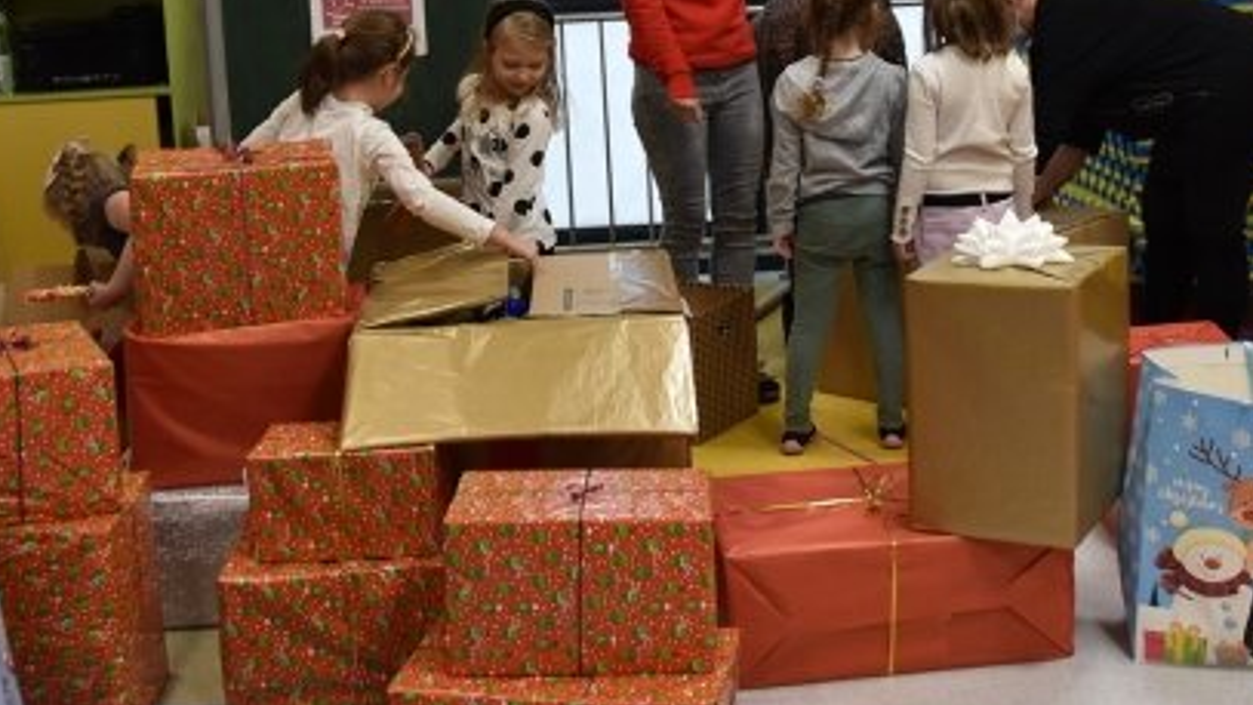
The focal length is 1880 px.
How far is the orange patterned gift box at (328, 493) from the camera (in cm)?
290.4
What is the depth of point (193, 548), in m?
3.299
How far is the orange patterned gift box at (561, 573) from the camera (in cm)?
262.3
